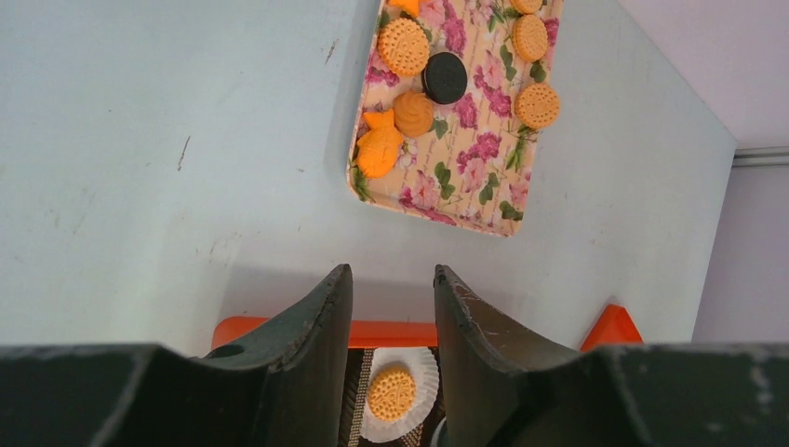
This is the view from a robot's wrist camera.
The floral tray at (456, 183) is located 263 mm from the end effector's fingertips.
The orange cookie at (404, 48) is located 258 mm from the end effector's fingertips.
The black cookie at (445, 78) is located 269 mm from the end effector's fingertips.
